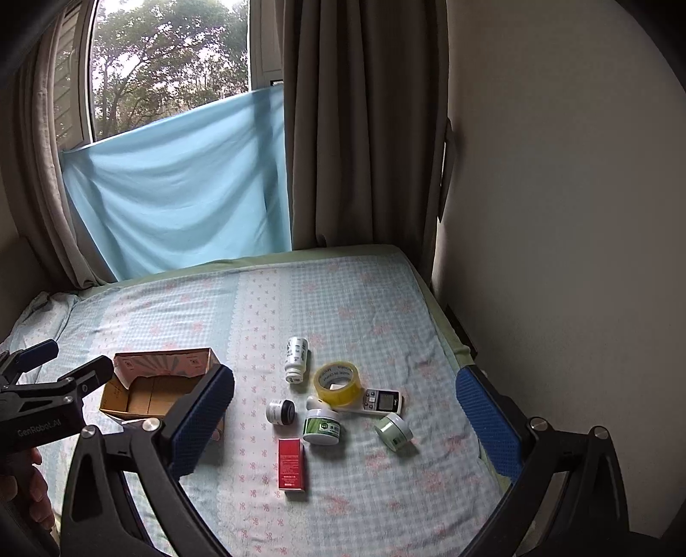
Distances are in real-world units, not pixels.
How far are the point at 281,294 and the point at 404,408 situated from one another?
0.49 meters

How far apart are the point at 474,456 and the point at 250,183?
3.854 ft

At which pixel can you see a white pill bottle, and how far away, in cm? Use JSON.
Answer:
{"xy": [296, 358], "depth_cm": 57.1}

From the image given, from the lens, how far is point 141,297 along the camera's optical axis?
31.11 inches

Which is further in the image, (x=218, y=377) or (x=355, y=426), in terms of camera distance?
(x=355, y=426)

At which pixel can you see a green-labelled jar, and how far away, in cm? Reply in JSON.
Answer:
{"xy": [322, 425], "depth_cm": 43.7}

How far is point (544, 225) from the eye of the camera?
0.46 metres

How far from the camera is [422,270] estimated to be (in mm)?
1051

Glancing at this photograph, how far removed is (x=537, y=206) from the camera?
0.47m

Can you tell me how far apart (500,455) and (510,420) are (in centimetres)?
1.4

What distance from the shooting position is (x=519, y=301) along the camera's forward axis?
58.5 centimetres

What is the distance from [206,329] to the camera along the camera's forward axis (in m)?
0.69

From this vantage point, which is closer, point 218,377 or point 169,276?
point 218,377

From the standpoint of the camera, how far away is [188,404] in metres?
0.08

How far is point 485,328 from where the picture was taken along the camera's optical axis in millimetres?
754

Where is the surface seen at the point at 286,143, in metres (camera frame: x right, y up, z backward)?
(-0.190, 0.500, -0.764)

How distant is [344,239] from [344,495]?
87.0cm

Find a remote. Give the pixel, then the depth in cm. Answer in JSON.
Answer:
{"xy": [381, 402], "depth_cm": 51.0}

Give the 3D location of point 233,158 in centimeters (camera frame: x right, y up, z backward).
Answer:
(-44.6, 54.6, -90.1)

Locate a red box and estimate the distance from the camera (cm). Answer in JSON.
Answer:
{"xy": [292, 464], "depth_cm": 39.8}

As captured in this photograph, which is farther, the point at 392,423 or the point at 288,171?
the point at 288,171

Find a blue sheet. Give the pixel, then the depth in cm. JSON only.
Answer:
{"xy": [180, 185], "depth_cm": 90.9}

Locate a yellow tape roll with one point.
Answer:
(337, 381)
